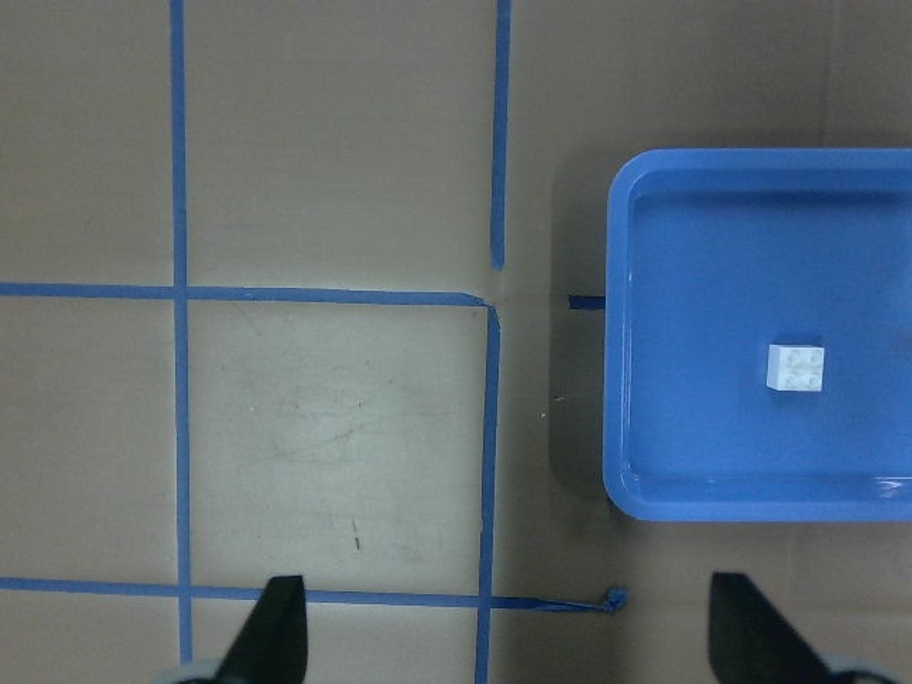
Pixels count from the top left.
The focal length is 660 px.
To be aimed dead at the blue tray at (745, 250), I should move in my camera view up.
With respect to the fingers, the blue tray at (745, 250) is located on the right.
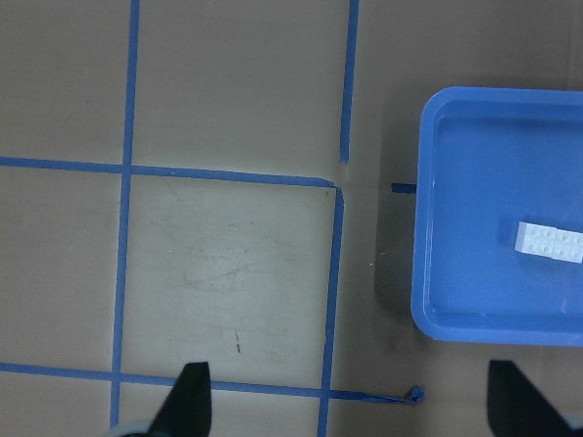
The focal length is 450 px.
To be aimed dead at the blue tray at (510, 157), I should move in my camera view up.
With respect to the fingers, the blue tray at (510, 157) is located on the right.
